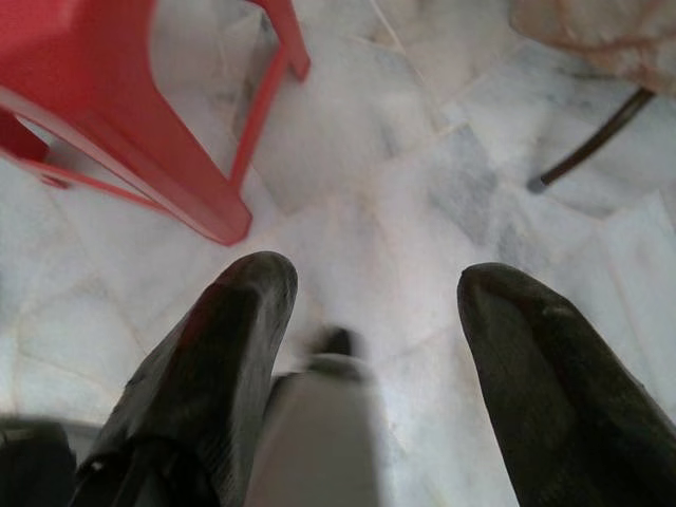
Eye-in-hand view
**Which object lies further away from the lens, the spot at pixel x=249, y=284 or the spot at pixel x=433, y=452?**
spot at pixel x=433, y=452

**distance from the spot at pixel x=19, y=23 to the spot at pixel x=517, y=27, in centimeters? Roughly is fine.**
44

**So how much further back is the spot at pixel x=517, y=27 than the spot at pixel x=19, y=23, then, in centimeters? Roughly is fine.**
23

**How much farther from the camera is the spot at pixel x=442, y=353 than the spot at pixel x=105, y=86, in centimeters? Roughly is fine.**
39

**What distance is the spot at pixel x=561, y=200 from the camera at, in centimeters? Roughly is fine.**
69

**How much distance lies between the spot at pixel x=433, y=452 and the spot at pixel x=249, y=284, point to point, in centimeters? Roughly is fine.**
65

